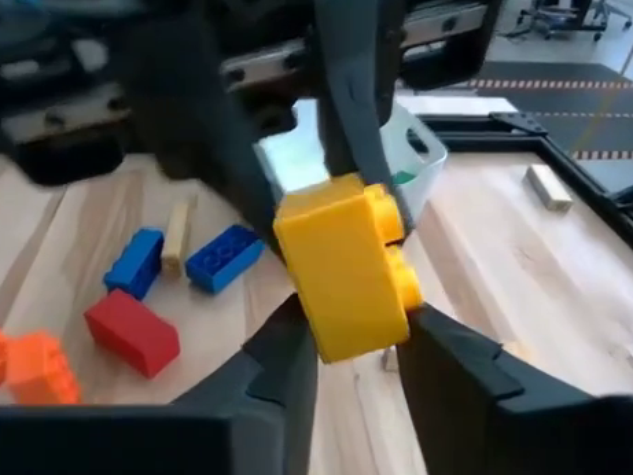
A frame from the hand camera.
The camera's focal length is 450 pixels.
the spot at 452,363 range from camera ... 7.0 cm
farther of the spot at 337,301 and the spot at 214,327 ... The spot at 214,327
the spot at 626,356 observed depth ... 35.4 cm
viewer distance to the spot at 158,191 ... 46.9 cm
the spot at 260,209 depth value ... 11.9 cm
the spot at 519,165 depth ... 57.9 cm
range the spot at 626,356 to the spot at 337,301 ... 37.2 cm
